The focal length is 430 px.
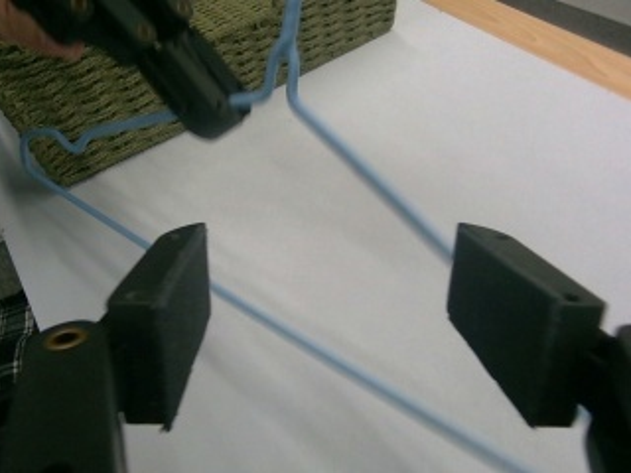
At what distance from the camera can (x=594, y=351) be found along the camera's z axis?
0.073 meters

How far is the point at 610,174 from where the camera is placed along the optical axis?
0.343 meters

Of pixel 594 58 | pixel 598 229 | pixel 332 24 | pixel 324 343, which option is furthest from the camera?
pixel 594 58

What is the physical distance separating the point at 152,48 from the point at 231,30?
0.715 feet

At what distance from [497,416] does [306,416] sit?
10.6 cm

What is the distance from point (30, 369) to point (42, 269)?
0.957 ft

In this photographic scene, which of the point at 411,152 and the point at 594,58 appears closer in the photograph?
the point at 411,152

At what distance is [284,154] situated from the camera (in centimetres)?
36.5

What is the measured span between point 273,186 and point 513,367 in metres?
0.280

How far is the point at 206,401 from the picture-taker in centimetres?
24.9

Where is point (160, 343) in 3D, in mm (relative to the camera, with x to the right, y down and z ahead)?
(-25, 18, 69)

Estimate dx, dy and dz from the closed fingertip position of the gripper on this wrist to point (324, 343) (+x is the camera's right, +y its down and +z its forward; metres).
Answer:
(0.003, 0.061, 0.156)

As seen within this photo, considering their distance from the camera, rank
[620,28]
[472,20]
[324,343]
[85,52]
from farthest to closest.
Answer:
[620,28], [472,20], [85,52], [324,343]

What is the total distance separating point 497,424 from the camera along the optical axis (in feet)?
0.789

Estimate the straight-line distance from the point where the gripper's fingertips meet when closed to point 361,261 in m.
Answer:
0.192

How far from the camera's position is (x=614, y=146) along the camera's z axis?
1.179 ft

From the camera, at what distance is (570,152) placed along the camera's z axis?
35.7 cm

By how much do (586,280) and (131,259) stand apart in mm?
313

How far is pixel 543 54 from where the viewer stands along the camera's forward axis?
46.9 centimetres

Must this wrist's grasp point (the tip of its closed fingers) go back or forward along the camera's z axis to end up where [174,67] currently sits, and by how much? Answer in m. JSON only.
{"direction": "forward", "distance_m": 0.049}

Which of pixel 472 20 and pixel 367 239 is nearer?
pixel 367 239

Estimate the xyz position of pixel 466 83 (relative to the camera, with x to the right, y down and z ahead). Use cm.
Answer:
(14.2, -14.5, 41.4)

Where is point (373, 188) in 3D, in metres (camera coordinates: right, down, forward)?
(0.045, -0.038, 0.337)

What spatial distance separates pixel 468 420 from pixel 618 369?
0.196 m

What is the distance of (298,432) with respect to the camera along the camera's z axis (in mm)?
239

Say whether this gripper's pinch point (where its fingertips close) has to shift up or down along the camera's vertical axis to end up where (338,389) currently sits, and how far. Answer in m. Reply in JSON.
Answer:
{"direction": "down", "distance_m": 0.083}
